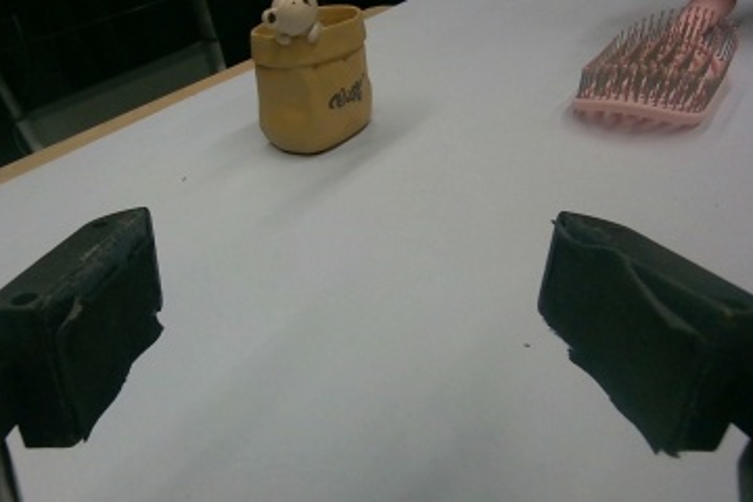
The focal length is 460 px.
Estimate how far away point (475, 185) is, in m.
0.26
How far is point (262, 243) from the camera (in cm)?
24.8
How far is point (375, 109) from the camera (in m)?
0.36
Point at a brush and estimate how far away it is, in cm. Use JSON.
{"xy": [659, 72], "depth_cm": 27.7}
